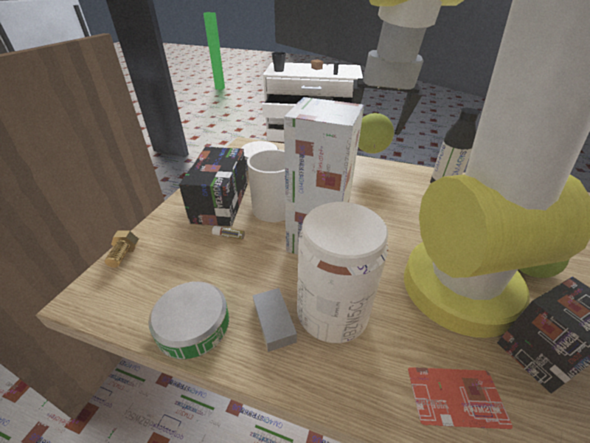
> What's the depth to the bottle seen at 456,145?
From the viewpoint of this photo, the bottle seen at 456,145 is 21.1 inches away.
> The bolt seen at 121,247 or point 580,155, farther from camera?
Between the bolt seen at 121,247 and point 580,155, the greater distance from the camera belongs to point 580,155.
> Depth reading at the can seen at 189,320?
The photo places the can seen at 189,320 at a depth of 13.1 inches.
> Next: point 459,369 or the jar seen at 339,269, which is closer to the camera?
Of the jar seen at 339,269 and point 459,369, the one nearer the lens is the jar seen at 339,269.
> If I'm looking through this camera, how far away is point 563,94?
Point 563,94 has a depth from the camera of 9.1 inches.
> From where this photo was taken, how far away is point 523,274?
The depth at point 523,274 is 17.0 inches.
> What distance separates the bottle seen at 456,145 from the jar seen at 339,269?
distance from the bottle seen at 456,145 to the jar seen at 339,269 is roughly 15.8 inches
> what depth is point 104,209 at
The distance from the camera to point 104,209 comes out to 32.1 inches.
